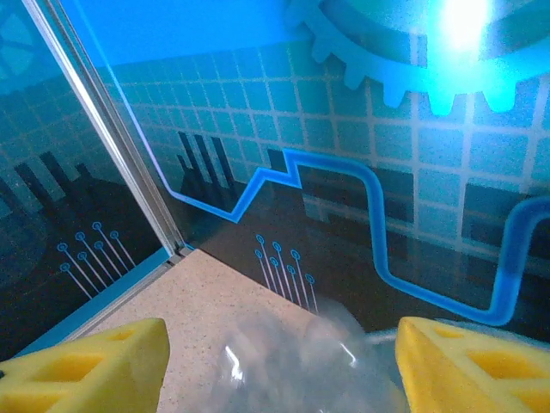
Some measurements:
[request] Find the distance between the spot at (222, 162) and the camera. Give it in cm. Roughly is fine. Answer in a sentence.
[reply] The spot at (222, 162) lies at roughly 48 centimeters from the camera.
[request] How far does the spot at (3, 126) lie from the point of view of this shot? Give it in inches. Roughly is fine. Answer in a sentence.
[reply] The camera is separated from the spot at (3, 126) by 22 inches.
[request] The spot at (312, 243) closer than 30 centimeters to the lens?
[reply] No.
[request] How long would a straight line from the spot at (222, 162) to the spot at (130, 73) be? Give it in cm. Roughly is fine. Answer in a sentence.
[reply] The actual distance between the spot at (222, 162) and the spot at (130, 73) is close to 21 centimeters.
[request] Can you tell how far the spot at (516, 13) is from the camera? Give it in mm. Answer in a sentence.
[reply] The camera is separated from the spot at (516, 13) by 180 millimeters.
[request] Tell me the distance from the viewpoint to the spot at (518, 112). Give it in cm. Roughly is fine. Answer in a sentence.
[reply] The spot at (518, 112) lies at roughly 20 centimeters from the camera.
